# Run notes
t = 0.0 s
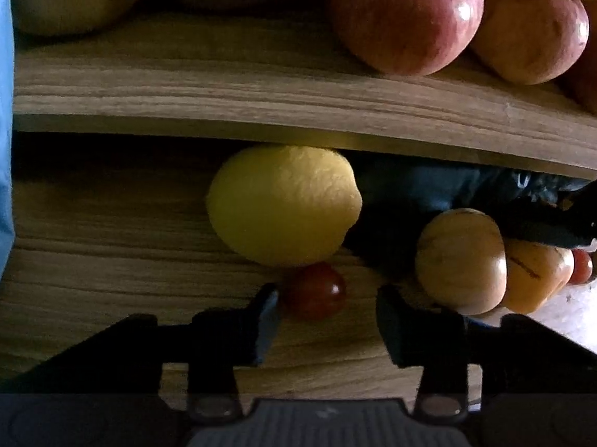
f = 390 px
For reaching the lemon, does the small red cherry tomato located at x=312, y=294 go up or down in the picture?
Up
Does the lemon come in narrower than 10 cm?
Yes
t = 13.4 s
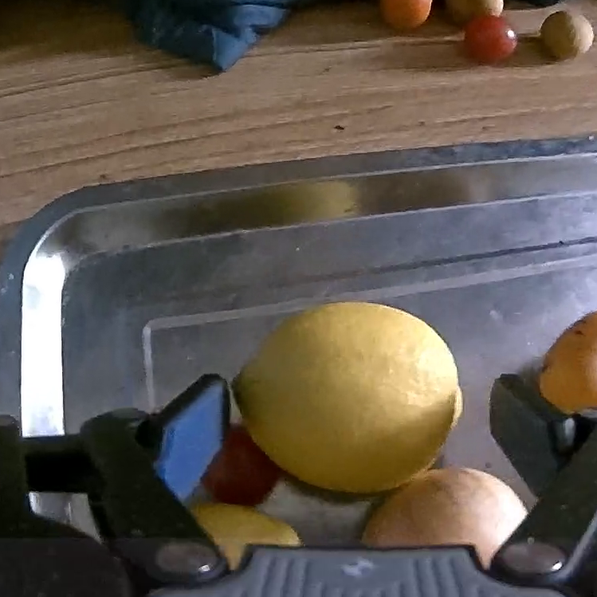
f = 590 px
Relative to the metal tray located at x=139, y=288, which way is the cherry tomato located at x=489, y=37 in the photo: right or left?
Right
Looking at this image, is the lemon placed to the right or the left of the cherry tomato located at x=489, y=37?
Left
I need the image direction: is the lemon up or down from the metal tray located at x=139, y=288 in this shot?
Down
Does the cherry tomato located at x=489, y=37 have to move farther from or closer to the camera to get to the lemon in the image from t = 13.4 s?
Closer
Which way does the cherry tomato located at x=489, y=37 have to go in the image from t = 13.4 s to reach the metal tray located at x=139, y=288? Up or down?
Down
